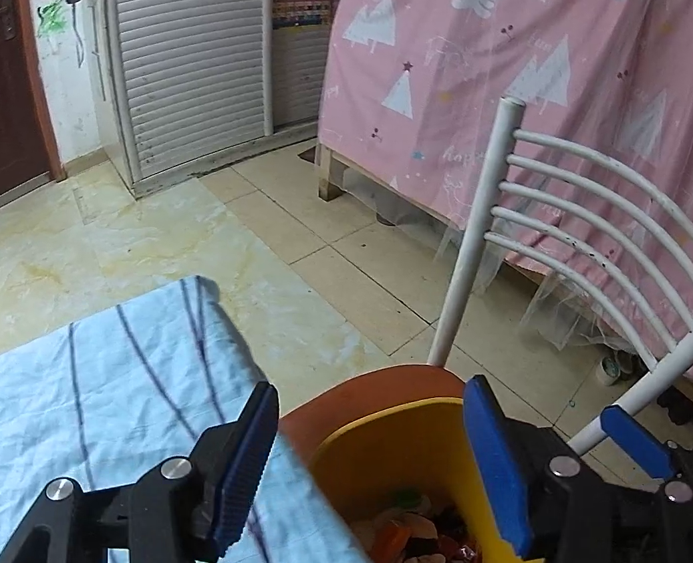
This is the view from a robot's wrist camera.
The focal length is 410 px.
**Depth reading at the yellow bin near (339, 454)? Answer in a sentence.**
It's about 13.9 inches away.

**Which is farther away in this picture, the orange chair seat near (366, 394) or pixel (452, 34)? Answer in a sentence.**
It would be pixel (452, 34).

**distance camera pixel (321, 462)
Answer in a sentence.**
I'd estimate 13.2 inches.

**From this vantage point, how far off is the pink curtained bed near (633, 100)? Tell me briefly.**
Maybe 32.0 inches.

**I'd like the distance from the camera to pixel (73, 167). Tell me briefly.**
About 74.7 inches from the camera.

**Based on this photo, what's the distance between pixel (321, 462) and the pink curtained bed near (633, 100)? Answer in a sentence.**
It comes to 44.0 inches.

